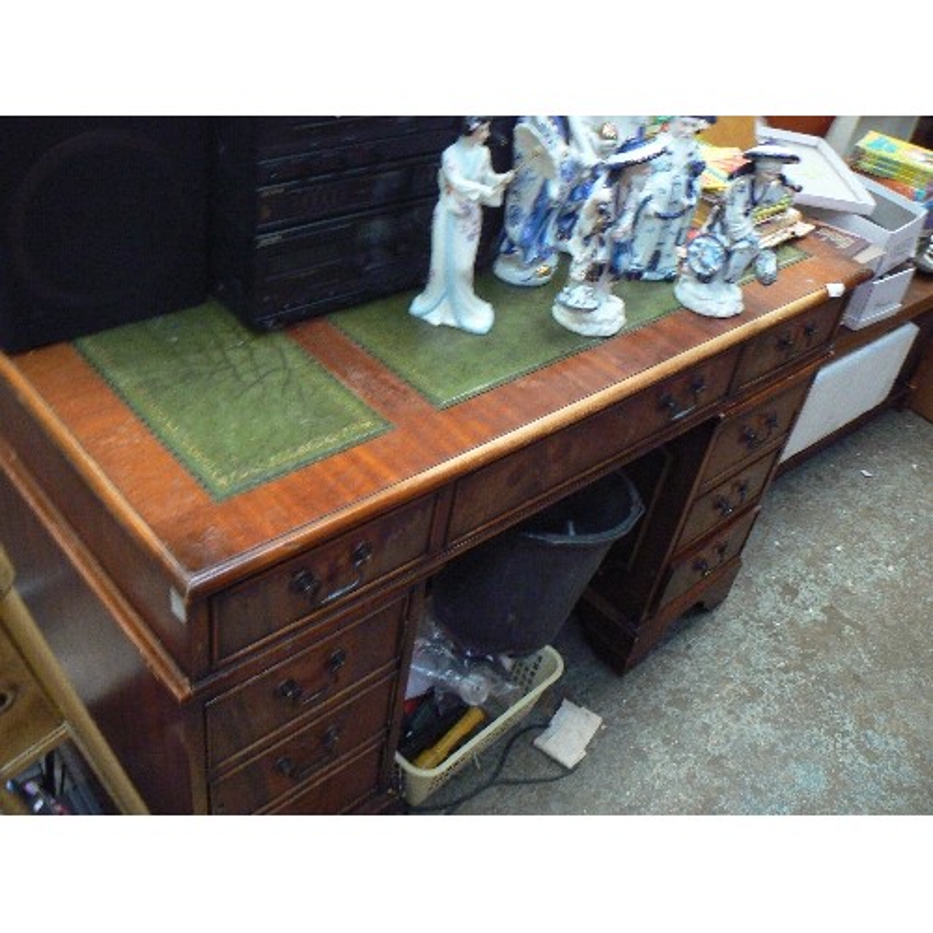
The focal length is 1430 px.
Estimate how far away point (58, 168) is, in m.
1.643
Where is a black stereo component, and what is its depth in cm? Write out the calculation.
Location: (327, 209)
Endpoints: (211, 250), (510, 150)
Size in the image = √((510 - 211)² + (250 - 150)²) = 315 px
Real size ≈ 39.8 cm
Depth = focal length × real size / size in the image = 1430 × 39.8 / 315 = 180.7 cm
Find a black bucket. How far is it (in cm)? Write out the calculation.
Location: (534, 571)
Endpoints: (452, 635), (635, 489)
Size in the image = √((635 - 452)² + (635 - 489)²) = 234 px
Real size ≈ 35.7 cm
Depth = focal length × real size / size in the image = 1430 × 35.7 / 234 = 218.2 cm
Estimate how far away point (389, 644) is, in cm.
188.9
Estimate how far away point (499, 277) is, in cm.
202.1
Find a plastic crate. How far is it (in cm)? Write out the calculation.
Location: (532, 687)
Endpoints: (405, 799), (560, 657)
Size in the image = √((560 - 405)² + (799 - 657)²) = 210 px
Real size ≈ 34.1 cm
Depth = focal length × real size / size in the image = 1430 × 34.1 / 210 = 232.2 cm
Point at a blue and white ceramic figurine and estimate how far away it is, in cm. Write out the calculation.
Location: (461, 232)
Endpoints: (448, 325), (474, 118)
Size in the image = √((474 - 448)² + (325 - 118)²) = 209 px
Real size ≈ 27.1 cm
Depth = focal length × real size / size in the image = 1430 × 27.1 / 209 = 185.4 cm
